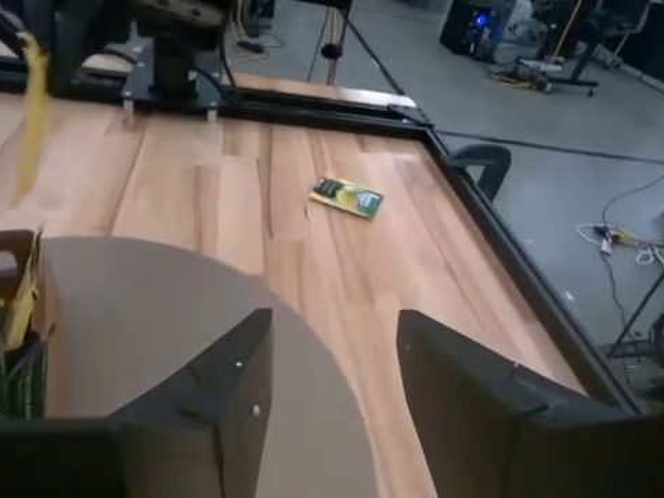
Find the real distance, not the image one, between the spot at (639, 20) and the spot at (251, 62). Measure in feet.
Approximately 12.8 ft.
I'd like to know which is nearer the camera: the spot at (527, 298) or the spot at (624, 85).
The spot at (527, 298) is nearer.
Estimate how far the spot at (39, 346) lies from the spot at (464, 75) in the physical scene. Measure in feet.
~14.7 ft
Find the distance between the spot at (464, 75) and the camera. Measure in feet.
13.7 ft, roughly.
What is the distance between the camera and the spot at (39, 346) (feet)?
0.7 ft, roughly.
Work out how far the spot at (639, 20) is from the camera's viewpoint. Measure in feet.
That's 14.9 ft.
Next: the spot at (103, 345) or the spot at (251, 62), which is closer to the camera?
Closer: the spot at (103, 345)
